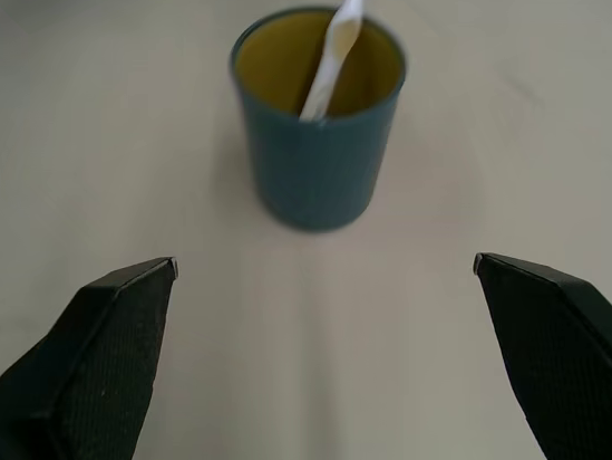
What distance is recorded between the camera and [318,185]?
0.692 feet

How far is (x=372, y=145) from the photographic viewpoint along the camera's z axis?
20.4 cm

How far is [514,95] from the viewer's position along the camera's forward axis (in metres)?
0.309

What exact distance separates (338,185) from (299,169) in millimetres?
22

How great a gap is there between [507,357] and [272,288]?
155 millimetres

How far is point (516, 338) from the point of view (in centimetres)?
8.5

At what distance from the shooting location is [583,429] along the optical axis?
6.5cm

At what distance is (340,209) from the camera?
0.229 metres

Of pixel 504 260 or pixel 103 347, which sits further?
pixel 504 260

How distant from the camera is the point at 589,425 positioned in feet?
0.211

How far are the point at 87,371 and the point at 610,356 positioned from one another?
7.5 cm

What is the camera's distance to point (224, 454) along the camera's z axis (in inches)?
7.45

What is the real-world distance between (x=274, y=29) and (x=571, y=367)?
0.184 metres

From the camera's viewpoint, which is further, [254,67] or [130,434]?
[254,67]

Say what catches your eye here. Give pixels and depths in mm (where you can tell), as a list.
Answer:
- slim white toothbrush (338, 31): 202 mm
- dark teal-blue cylindrical mug (318, 155)

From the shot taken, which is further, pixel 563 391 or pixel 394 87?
pixel 394 87

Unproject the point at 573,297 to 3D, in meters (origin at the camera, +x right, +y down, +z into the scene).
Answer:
(0.044, 0.011, 0.072)

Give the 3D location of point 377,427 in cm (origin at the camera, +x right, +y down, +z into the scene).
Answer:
(3.2, 8.8, 19.6)
